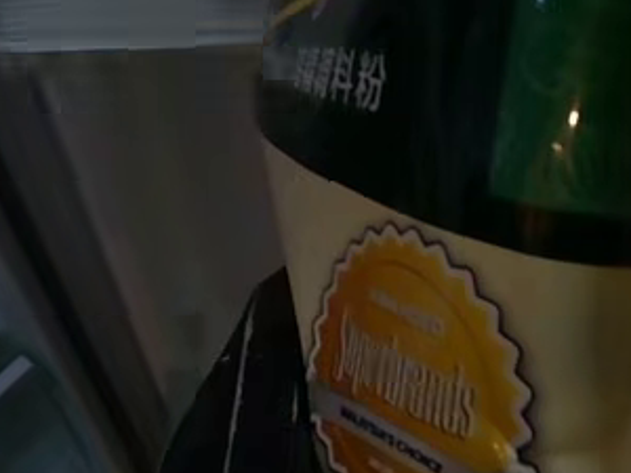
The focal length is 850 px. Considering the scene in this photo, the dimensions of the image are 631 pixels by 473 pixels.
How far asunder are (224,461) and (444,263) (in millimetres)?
27

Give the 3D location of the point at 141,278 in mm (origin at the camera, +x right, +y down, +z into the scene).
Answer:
(-76, 18, 382)

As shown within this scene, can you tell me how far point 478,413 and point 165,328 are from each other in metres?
0.370

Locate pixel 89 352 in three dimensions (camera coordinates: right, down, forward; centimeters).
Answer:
(-13.3, 6.7, 51.9)

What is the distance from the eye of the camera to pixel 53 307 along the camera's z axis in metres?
0.504

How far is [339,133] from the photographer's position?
66 millimetres

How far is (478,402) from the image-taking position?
0.059 m

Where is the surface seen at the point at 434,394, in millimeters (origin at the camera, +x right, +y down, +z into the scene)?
(8, 11, 61)

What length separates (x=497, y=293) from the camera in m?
0.057

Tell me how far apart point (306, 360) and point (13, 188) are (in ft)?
1.187

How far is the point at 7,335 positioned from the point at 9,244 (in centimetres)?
15.9

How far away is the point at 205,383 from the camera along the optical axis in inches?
3.14

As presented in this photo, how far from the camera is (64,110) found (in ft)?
0.958

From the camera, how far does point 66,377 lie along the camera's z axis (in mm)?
564

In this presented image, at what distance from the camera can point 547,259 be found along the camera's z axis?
5.5 cm

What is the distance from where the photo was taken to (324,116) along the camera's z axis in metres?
0.068
